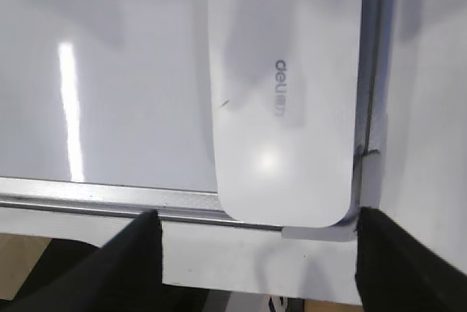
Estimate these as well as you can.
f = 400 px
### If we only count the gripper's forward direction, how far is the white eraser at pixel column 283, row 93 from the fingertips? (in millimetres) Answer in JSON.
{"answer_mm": 60}

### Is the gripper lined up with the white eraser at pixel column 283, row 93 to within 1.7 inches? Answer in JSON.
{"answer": true}

